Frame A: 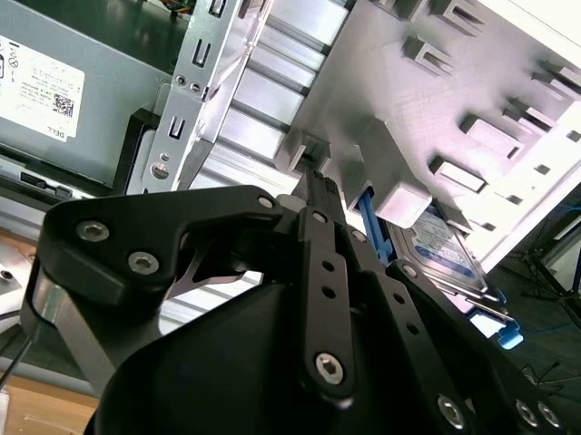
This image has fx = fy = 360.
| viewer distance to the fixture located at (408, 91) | 32.2 cm |
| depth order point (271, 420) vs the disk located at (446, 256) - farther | the disk located at (446, 256) |
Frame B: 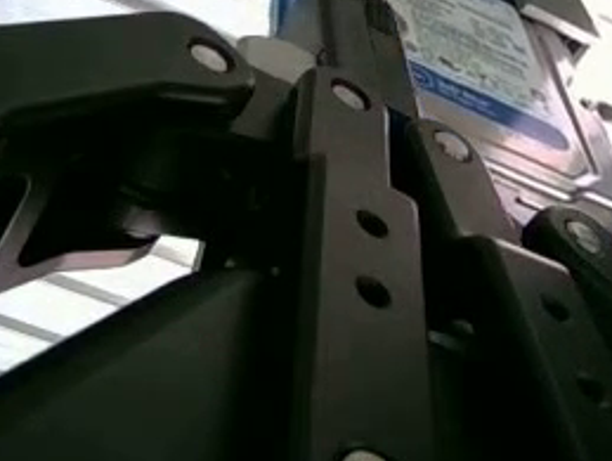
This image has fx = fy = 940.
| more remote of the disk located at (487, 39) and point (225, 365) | the disk located at (487, 39) |
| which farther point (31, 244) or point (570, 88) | point (570, 88) |
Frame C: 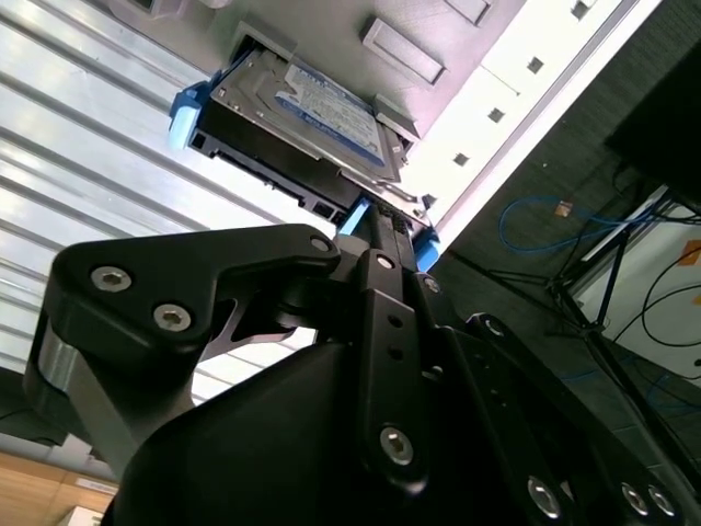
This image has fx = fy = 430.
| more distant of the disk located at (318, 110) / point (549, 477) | the disk located at (318, 110) |
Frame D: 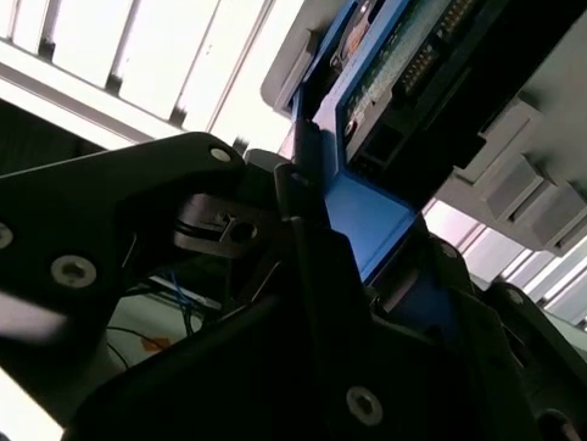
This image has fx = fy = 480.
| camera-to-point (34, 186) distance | 8.3 cm |
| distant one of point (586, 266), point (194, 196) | point (586, 266) |
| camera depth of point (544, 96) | 24.9 cm |
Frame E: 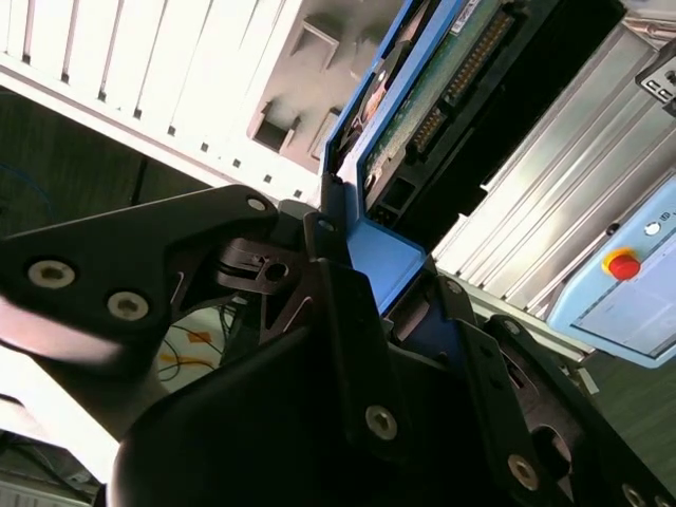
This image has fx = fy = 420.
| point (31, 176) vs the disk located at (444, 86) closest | the disk located at (444, 86) |
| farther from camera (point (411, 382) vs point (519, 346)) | point (519, 346) |
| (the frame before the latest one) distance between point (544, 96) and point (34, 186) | 25.1 cm |
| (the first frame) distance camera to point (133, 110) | 18.5 cm |
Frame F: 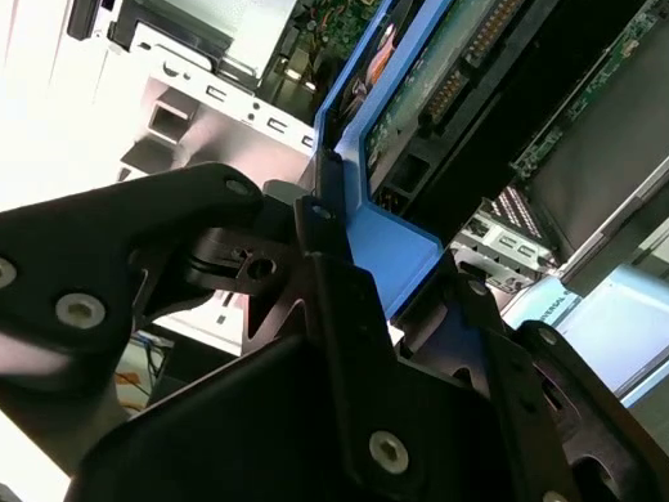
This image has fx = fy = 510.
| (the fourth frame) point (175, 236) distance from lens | 10.9 cm |
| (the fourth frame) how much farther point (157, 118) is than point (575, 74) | 4.6 cm |
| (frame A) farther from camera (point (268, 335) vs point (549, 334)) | point (549, 334) |
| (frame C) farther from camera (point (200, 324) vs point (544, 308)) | point (544, 308) |
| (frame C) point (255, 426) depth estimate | 6.5 cm |
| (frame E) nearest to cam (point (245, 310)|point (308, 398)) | point (308, 398) |
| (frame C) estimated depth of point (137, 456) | 5.7 cm |
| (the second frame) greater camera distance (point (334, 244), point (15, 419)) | point (334, 244) |
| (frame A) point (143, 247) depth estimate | 7.7 cm |
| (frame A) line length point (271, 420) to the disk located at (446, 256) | 26.6 cm |
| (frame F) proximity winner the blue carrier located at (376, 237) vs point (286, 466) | point (286, 466) |
